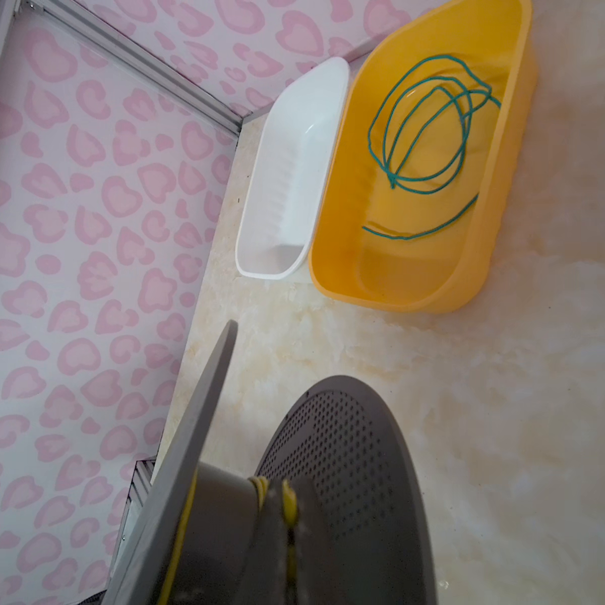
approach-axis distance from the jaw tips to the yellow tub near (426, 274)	22.9 cm
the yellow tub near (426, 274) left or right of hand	right
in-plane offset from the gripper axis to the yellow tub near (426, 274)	right 13.2 cm and down 3.0 cm
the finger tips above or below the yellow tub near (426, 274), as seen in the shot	below
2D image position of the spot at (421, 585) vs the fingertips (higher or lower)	lower
